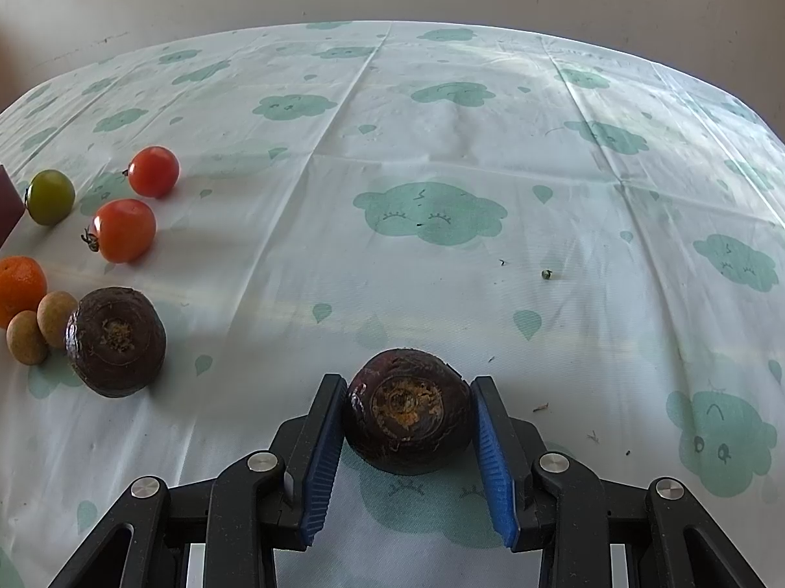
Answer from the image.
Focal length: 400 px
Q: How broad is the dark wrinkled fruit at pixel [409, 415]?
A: 3.5 cm
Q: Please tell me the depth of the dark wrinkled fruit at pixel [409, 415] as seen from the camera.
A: 10.2 cm
